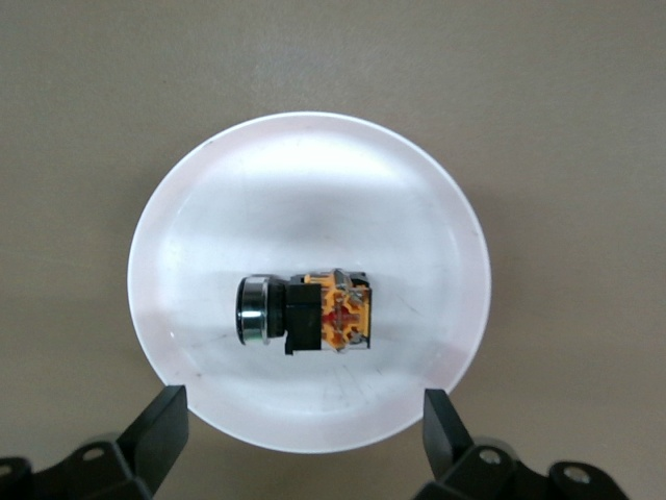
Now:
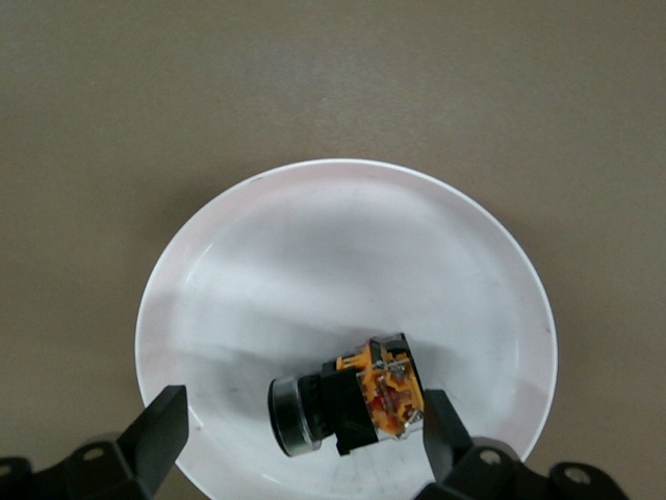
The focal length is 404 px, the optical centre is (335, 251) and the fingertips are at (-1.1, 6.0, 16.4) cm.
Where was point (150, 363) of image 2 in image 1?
[147, 323]
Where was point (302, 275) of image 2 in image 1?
[264, 224]
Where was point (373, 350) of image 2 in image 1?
[337, 276]
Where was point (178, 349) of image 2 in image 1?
[169, 308]
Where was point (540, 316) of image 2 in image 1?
[469, 225]
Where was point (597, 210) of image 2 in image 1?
[505, 128]
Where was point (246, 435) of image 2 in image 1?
[241, 375]
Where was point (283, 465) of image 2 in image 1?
[278, 394]
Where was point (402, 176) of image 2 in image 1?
[334, 122]
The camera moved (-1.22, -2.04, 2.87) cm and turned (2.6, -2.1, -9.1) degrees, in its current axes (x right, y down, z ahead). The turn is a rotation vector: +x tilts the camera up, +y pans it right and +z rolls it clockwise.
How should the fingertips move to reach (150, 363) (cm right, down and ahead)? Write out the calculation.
In image 1: (147, 323)
Lens distortion: small
Corrected for the turn = (147, 323) rotated by (-2.6, 2.1, 9.1) degrees = (153, 311)
Shift in y = 311 − 363 = -52 px
Pixels from centre = 311 − 251 = 60 px
Depth = (focal length × move down − pixels from centre × move ahead) ÷ shift = (404 × (-2.04) − 60 × 2.87) ÷ (-52) = (-824.16 − 172.2) ÷ (-52) = -996.36 ÷ (-52) = 19.2 cm
Right of the camera = (x − centre x) × depth ÷ focal length = (150 − 335) × 19.2 ÷ 404 = -8.8 cm
Down from the camera = (y − centre y) × depth ÷ focal length = (363 − 251) × 19.2 ÷ 404 = 5.3 cm
From the fingertips = (right, down, depth) − fingertips = (-8.8, 5.3, 19.2) − (-1.1, 6.0, 16.4) = (-7.7, -0.7, 2.8) cm
Between the fingers? no
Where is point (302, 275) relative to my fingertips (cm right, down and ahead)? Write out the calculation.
In image 1: (264, 224)
Lens distortion: small
Corrected for the turn = (264, 224) rotated by (-2.6, 2.1, 9.1) degrees = (283, 233)
Shift in y = 233 − 275 = -42 px
Pixels from centre = 233 − 251 = -18 px
Depth = (focal length × move down − pixels from centre × move ahead) ÷ shift = (404 × (-2.04) − (-18) × 2.87) ÷ (-42) = (-824.16 − (-51.66)) ÷ (-42) = -772.5 ÷ (-42) = 18.4 cm
Right of the camera = (x − centre x) × depth ÷ focal length = (302 − 335) × 18.4 ÷ 404 = -1.5 cm
Down from the camera = (y − centre y) × depth ÷ focal length = (275 − 251) × 18.4 ÷ 404 = 1.1 cm
From the fingertips = (right, down, depth) − fingertips = (-1.5, 1.1, 18.4) − (-1.1, 6.0, 16.4) = (-0.4, -4.9, 2.0) cm
Between the fingers? no
